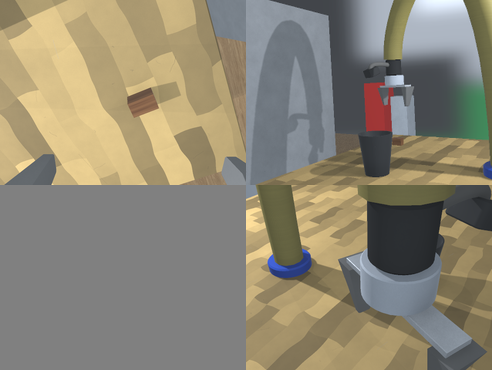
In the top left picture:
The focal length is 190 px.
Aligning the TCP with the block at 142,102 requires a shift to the right.
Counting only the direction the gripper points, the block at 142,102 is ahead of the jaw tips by 0.108 m.
